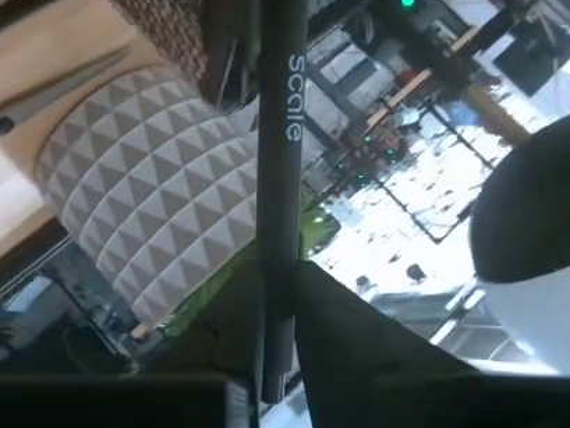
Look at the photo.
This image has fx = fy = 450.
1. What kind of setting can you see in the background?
a cluttered, brightly lit indoor workspace
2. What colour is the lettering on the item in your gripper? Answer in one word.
White
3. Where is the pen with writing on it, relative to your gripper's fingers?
held between them
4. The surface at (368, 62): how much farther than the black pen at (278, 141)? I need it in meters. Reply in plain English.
2.98 metres more distance.
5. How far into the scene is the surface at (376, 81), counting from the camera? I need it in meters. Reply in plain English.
Looks like 3.13 metres.
